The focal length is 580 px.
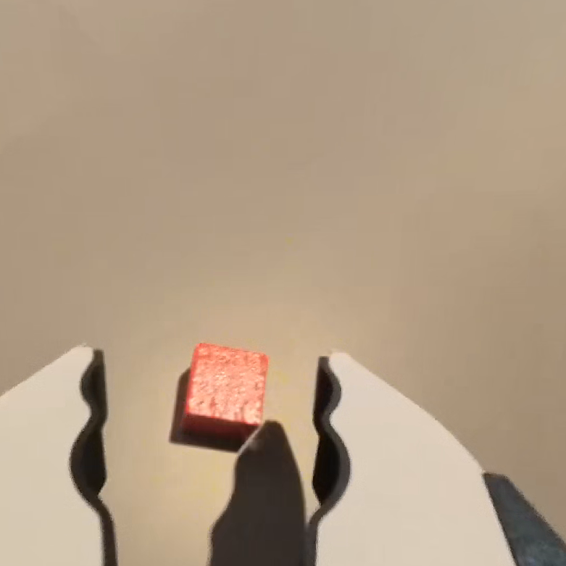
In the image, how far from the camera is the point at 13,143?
0.196 m

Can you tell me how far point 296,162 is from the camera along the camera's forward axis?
0.218m

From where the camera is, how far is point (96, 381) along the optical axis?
0.112 meters

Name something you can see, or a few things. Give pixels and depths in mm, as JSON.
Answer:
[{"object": "small red cube", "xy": [223, 396], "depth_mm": 152}]

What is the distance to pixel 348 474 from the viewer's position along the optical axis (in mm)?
89

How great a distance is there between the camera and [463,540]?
78 mm

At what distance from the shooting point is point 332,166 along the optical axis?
22.1 cm

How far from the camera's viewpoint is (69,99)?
0.208 metres

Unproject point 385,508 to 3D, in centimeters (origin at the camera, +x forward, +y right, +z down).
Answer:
(8.2, 1.5, 3.3)

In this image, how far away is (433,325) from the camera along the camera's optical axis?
20.0cm
